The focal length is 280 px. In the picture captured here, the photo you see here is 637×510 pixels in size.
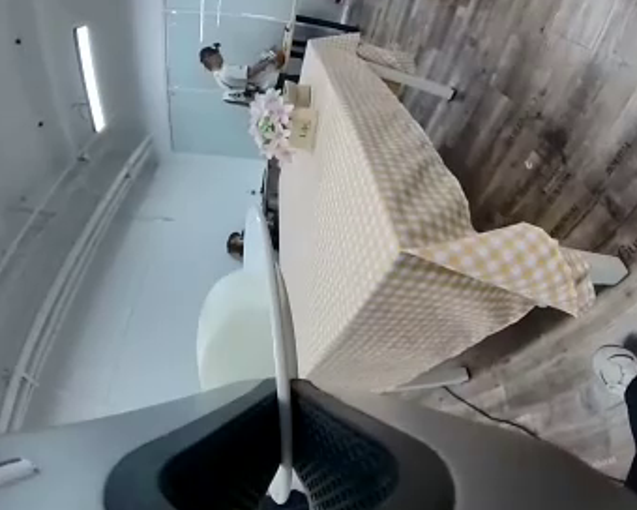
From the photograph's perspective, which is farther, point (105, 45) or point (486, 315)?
point (105, 45)

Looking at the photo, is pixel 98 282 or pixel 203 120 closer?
pixel 98 282

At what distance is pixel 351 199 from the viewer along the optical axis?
46.0 centimetres

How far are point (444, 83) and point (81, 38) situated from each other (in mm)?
3208

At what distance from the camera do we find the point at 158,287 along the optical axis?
9.513 feet

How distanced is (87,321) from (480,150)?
11.906 ft

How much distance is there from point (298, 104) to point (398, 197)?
711 mm

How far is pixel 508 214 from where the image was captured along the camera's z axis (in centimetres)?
95.0

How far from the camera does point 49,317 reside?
6.376ft

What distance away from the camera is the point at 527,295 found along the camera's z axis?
0.30m

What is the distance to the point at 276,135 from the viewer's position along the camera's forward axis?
0.70 metres

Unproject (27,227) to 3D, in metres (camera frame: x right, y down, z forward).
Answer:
(-2.549, -0.196, 1.757)

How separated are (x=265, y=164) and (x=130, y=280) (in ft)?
8.77

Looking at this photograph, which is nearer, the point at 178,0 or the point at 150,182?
the point at 178,0

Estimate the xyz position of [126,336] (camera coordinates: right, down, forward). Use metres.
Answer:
(-1.944, 0.871, 2.494)

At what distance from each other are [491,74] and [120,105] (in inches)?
183.24

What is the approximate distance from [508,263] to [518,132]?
934 millimetres

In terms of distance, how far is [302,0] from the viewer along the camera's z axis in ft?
8.86

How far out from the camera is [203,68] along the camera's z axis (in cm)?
318.2

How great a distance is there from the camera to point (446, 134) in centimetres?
129.7

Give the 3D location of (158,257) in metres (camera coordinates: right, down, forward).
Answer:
(-1.940, 0.055, 3.132)

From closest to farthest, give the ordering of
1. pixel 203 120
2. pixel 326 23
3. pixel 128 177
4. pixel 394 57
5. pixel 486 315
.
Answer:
pixel 486 315 < pixel 394 57 < pixel 326 23 < pixel 128 177 < pixel 203 120

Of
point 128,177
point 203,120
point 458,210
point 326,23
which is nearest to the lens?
point 458,210
